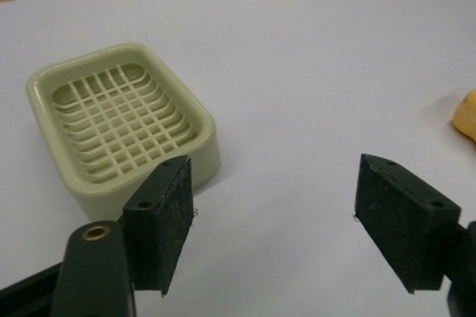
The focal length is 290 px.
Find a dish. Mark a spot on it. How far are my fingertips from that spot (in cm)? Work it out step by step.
Where the fingertips would meet: at (269, 177), depth: about 11.4 cm
Dish: at (123, 119), depth: about 18.7 cm
Ahead = object depth - fingertip depth = 18.7 - 11.4 = 7.3 cm
Right of the fingertips: about -8.9 cm
Down from the fingertips: about -3.3 cm
Distance = sqrt(ahead^2 + right^2 + down^2) = sqrt(7.3^2 + (-8.9)^2 + (-3.3)^2) = 12.0 cm
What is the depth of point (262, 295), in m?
0.14
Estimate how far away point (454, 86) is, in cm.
24.8
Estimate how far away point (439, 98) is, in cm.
23.8
